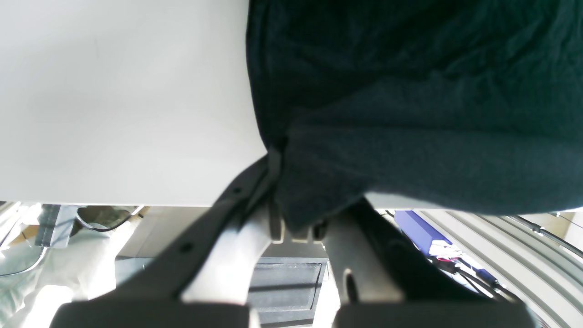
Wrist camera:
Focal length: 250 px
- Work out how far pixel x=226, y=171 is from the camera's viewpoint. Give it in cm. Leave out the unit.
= 18.5
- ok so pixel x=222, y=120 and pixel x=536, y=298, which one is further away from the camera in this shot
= pixel x=536, y=298
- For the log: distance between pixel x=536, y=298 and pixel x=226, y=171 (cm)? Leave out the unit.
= 40.3
